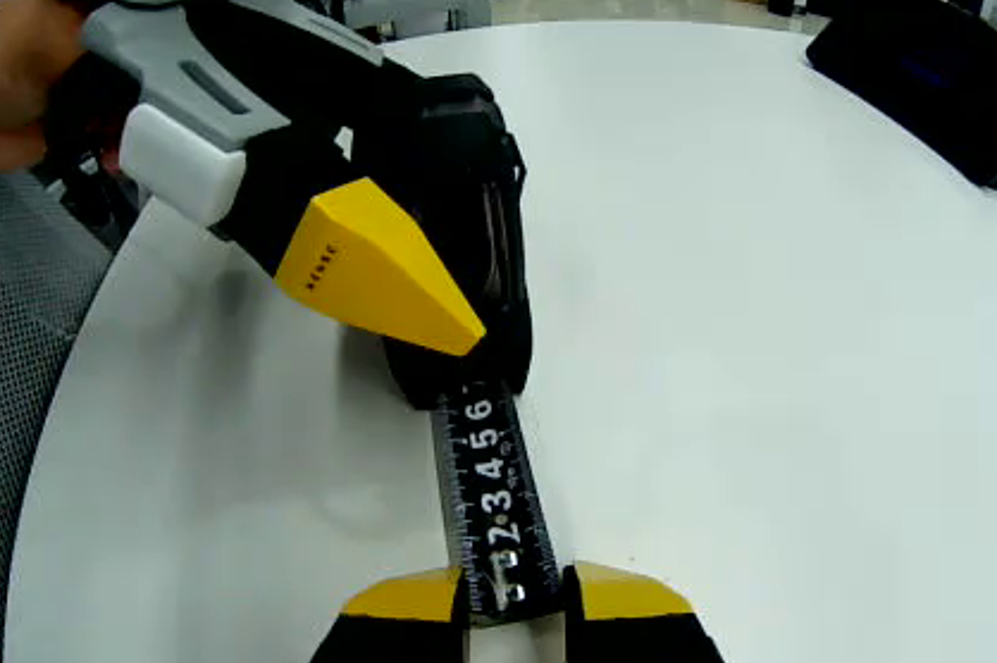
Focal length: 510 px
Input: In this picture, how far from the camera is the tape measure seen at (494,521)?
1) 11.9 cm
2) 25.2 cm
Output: 1
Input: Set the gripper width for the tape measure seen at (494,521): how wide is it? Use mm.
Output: 24 mm
